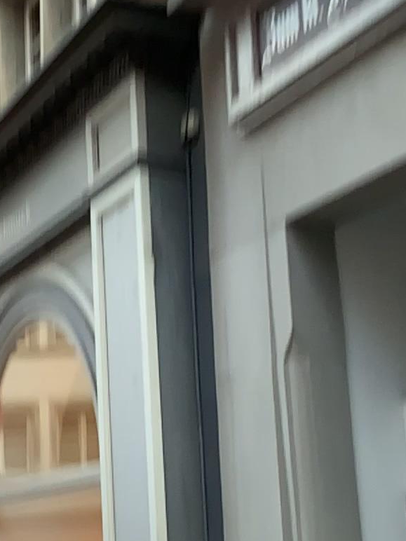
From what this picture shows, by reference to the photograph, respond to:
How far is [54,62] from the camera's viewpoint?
195 inches

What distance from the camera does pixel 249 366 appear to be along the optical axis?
420 cm

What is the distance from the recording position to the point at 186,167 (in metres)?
4.84

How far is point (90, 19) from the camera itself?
4.79 meters

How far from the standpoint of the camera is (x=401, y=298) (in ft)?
14.3

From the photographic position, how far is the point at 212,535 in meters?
4.46

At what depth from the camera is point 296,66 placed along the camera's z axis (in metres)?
4.01

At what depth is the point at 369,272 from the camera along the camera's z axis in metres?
4.31

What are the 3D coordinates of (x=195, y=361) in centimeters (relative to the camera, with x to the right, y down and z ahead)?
(-3, 38, 461)

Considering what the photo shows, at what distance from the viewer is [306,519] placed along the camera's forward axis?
3915 mm
